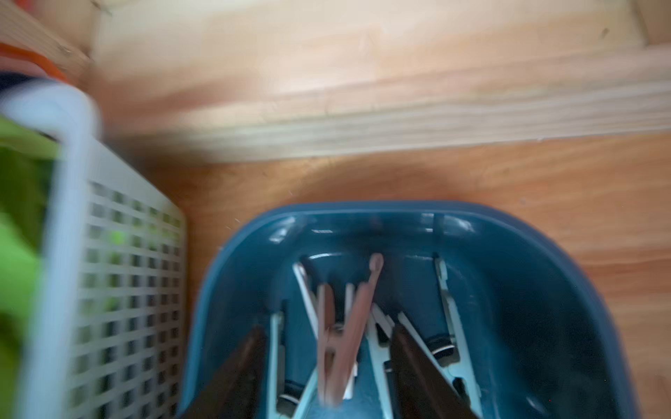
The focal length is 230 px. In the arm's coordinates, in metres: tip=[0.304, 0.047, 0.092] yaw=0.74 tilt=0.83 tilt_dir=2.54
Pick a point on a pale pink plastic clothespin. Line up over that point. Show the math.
Pale pink plastic clothespin: pixel (336, 345)
Where the gripper would land: (348, 324)
Gap right in the image ≈ -0.007 m
Gap up in the image ≈ -0.010 m
Image right, in the arm's axes = (cos(yaw), sin(yaw)) = (cos(0.74), sin(0.74)) = (0.738, 0.674)
Image up, in the arm's axes = (-sin(yaw), cos(yaw)) = (-0.674, 0.738)
Move = gap right * image right + gap up * image up = -0.007 * (0.738, 0.674) + (-0.010) * (-0.674, 0.738) = (0.002, -0.012) m
Goal = tip + move = (0.304, 0.047) + (0.002, -0.012) = (0.306, 0.035) m
Length of the move = sqrt(0.002^2 + (-0.012)^2) = 0.012 m
Already lined up (within 0.02 m)? 0.012 < 0.02, so yes
